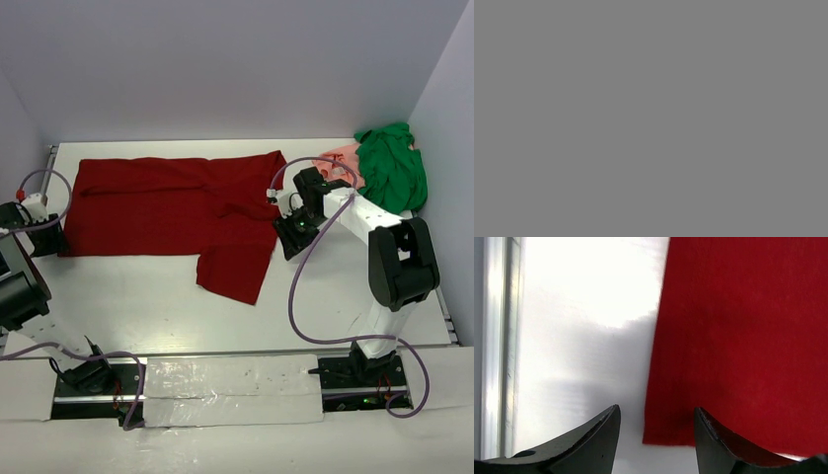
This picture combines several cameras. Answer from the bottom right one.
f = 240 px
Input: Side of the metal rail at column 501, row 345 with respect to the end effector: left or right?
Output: Left, as far as I can tell.
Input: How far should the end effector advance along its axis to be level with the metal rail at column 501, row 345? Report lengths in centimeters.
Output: Estimated 3.3 centimeters.
